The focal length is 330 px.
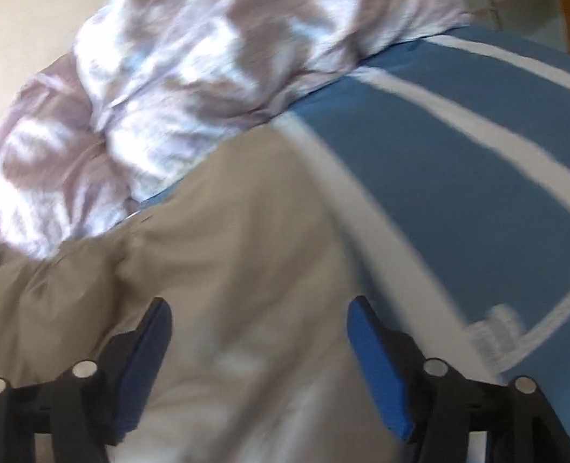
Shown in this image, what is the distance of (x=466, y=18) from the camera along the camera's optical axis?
1.202ft

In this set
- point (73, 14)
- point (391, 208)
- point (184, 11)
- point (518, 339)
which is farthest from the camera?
point (73, 14)

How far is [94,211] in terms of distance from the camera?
17.69 inches

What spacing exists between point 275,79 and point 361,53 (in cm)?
13.6

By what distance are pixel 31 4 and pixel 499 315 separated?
2.545 feet

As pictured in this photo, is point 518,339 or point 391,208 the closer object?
point 518,339

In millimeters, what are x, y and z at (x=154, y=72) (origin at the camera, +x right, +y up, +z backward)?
(-176, 218, -392)

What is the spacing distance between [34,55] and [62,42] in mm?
71

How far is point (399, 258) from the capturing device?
202 mm

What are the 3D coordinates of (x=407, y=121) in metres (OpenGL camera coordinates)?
(0.118, 0.104, -0.289)

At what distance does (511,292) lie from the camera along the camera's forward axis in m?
0.15

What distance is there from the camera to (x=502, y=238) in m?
0.17

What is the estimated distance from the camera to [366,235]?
0.23 metres

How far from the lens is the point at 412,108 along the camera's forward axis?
29.9cm

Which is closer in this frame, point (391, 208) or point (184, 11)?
point (391, 208)

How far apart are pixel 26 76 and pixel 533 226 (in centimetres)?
78.0

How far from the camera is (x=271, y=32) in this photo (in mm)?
373

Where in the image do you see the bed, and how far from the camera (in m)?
(531, 204), 0.170 m

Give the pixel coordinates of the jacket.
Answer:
(239, 301)
